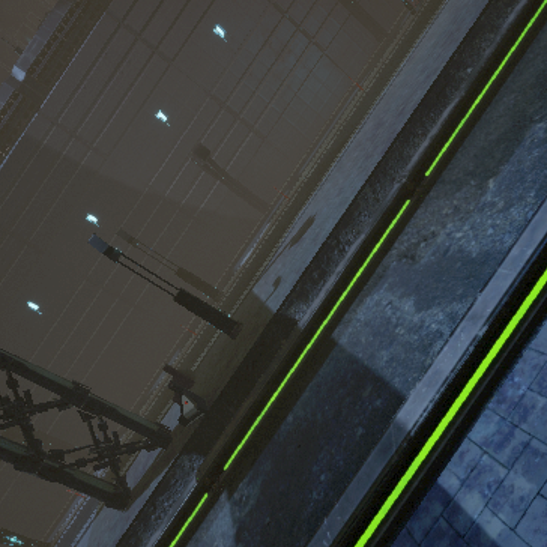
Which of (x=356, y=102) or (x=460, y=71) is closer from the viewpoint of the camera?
(x=460, y=71)

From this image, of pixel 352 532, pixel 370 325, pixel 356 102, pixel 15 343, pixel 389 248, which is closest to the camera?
pixel 352 532

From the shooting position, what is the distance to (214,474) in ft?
43.6

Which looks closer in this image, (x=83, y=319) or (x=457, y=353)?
(x=457, y=353)

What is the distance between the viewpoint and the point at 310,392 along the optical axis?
11996 mm

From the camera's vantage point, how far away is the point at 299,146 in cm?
2936

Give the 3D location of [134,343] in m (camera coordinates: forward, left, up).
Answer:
(28.88, 7.89, -4.22)

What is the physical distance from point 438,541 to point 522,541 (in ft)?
3.32

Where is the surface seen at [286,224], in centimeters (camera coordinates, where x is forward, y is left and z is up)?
(2156, -68, 204)

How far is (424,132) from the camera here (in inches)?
581

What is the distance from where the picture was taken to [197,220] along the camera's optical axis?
29.0m

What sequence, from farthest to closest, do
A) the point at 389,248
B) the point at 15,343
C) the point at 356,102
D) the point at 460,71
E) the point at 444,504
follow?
the point at 15,343
the point at 356,102
the point at 460,71
the point at 389,248
the point at 444,504

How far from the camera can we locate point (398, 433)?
6.79 meters

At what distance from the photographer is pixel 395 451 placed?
6596mm

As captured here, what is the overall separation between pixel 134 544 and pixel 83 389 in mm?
5134

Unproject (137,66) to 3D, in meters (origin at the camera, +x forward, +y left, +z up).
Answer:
(27.26, 6.74, 10.41)

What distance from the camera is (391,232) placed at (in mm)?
13165

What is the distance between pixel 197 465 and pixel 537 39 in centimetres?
1551

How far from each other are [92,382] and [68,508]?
7.05 m

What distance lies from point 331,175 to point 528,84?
880cm

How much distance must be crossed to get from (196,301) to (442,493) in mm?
12675

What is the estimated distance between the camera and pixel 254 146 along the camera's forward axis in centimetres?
2870

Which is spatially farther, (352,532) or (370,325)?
(370,325)
